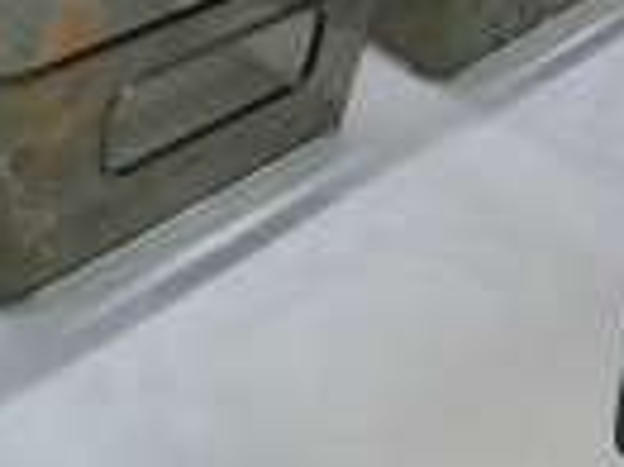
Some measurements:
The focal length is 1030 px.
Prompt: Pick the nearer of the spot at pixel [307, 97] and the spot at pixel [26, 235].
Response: The spot at pixel [26, 235].

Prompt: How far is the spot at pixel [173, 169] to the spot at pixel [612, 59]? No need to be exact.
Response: approx 22 centimeters

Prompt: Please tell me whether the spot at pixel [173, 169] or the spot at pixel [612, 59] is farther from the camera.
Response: The spot at pixel [612, 59] is further.

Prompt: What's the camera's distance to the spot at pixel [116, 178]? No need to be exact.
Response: It's 27 centimeters away.

